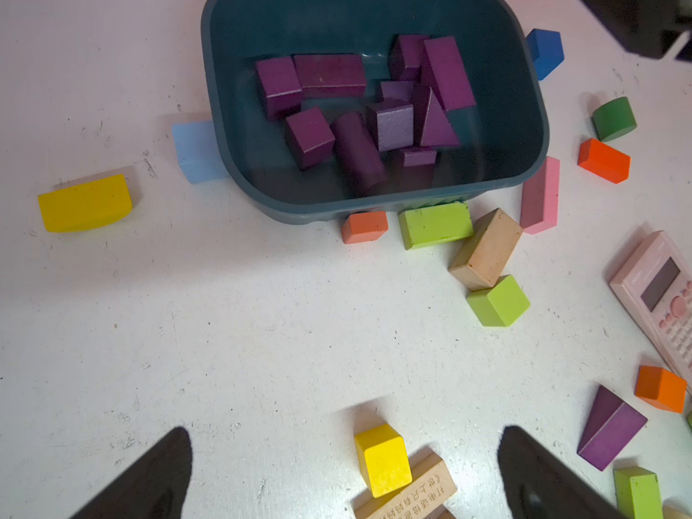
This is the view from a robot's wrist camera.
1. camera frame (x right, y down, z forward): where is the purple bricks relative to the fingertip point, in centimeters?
3.6, -15.4, 15.0
